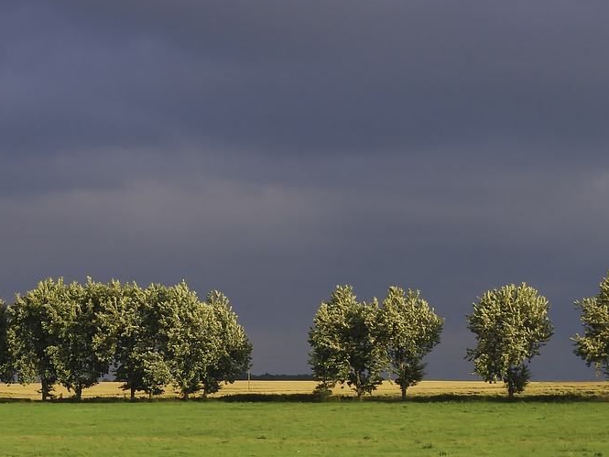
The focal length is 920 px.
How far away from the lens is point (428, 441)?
75102 mm

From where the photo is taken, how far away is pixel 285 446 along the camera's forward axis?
2742 inches

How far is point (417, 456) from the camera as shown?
203ft

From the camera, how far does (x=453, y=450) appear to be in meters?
67.8

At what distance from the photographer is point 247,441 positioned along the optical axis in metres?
73.6

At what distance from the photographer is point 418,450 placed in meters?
67.3

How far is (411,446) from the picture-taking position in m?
70.3
